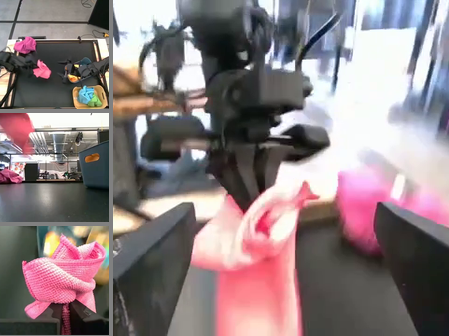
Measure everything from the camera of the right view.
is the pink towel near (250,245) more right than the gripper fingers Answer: nope
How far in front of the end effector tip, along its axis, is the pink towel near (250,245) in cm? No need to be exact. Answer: 12 cm
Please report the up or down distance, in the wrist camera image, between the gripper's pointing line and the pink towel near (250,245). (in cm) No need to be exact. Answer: down: 10 cm
